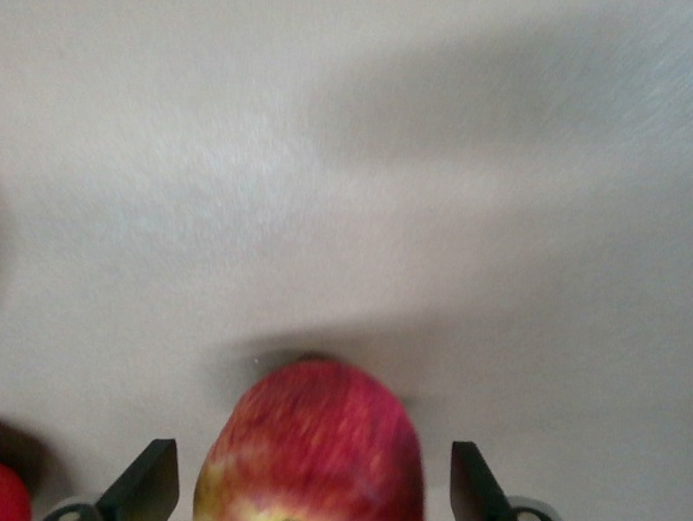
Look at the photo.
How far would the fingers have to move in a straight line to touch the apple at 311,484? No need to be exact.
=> about 5 centimeters
